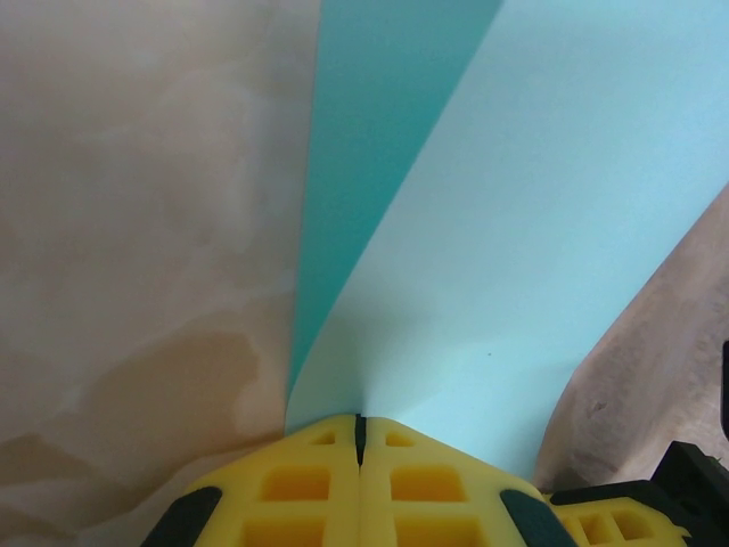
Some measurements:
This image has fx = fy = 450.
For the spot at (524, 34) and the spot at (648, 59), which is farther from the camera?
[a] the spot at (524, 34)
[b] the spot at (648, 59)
[b] the spot at (648, 59)
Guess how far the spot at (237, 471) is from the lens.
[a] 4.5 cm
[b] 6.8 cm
[b] 6.8 cm
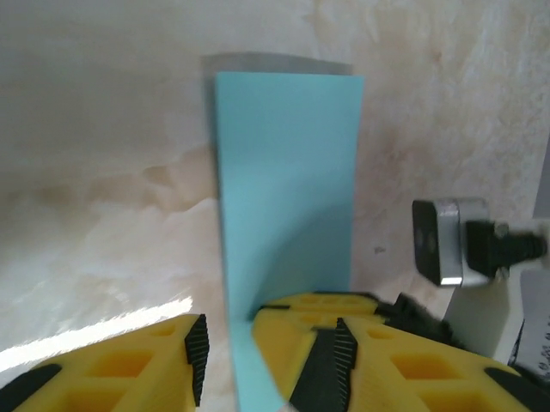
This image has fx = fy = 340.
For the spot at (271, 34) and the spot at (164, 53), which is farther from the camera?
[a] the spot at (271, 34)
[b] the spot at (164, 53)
[a] the spot at (271, 34)
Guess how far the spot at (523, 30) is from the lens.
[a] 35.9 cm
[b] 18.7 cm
[a] 35.9 cm
